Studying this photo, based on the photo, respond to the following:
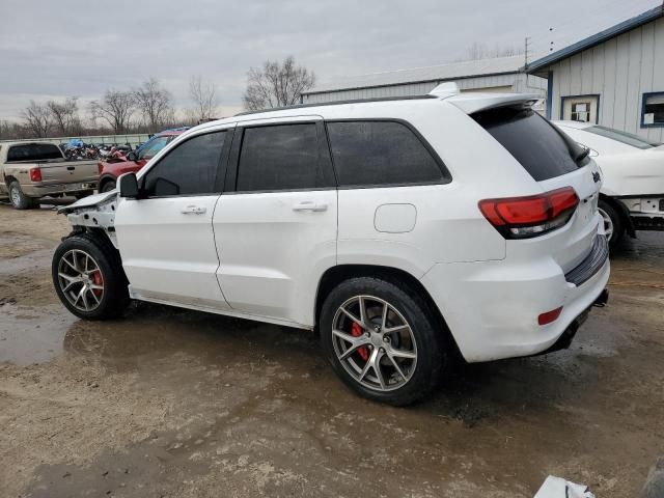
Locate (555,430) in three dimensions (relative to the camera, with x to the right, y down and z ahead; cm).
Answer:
(127, 103, 303)

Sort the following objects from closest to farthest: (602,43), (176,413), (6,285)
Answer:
(176,413), (6,285), (602,43)

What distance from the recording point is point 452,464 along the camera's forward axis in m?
2.78

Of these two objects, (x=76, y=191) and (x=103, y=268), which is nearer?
(x=103, y=268)

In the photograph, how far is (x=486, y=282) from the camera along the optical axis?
110 inches

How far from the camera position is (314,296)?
3.45m

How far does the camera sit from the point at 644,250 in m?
6.91

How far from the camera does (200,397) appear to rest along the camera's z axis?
3.59 meters

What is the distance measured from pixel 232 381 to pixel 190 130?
1.91 m

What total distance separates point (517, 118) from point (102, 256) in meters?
3.69

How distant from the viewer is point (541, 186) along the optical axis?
2.83 m

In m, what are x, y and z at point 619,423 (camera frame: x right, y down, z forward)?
(1.64, 1.00, 3.04)

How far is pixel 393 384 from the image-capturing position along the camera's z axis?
3.28m

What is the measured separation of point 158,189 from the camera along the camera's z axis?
430 centimetres

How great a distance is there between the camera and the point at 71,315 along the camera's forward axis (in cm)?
542

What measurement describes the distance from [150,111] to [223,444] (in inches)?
2786

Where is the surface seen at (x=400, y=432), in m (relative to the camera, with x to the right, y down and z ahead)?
(0.40, 1.05, 3.07)

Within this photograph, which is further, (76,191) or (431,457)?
(76,191)

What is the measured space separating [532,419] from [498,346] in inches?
24.6

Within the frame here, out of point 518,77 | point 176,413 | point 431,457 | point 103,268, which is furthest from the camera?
point 518,77

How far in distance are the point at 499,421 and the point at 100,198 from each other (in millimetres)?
3942

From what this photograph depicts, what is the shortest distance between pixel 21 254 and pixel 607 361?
8.44 metres

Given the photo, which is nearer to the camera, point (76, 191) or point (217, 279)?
point (217, 279)
